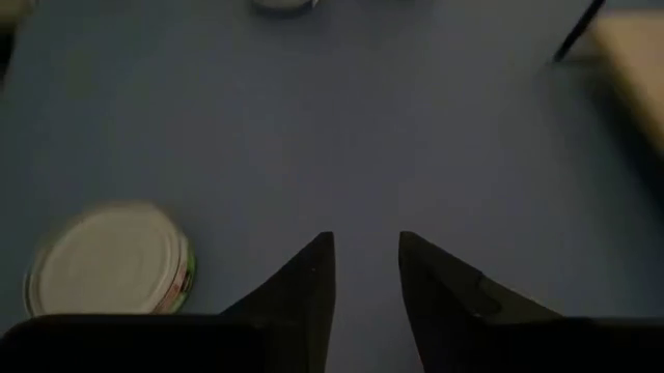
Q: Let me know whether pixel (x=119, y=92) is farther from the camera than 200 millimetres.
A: Yes
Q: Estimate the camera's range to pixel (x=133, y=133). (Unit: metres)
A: 0.278 metres
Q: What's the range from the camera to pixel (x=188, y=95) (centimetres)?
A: 29.9 centimetres
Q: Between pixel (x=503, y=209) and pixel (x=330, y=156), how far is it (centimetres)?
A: 13.8 centimetres
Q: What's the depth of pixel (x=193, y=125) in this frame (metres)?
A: 0.283 metres
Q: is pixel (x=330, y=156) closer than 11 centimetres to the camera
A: No
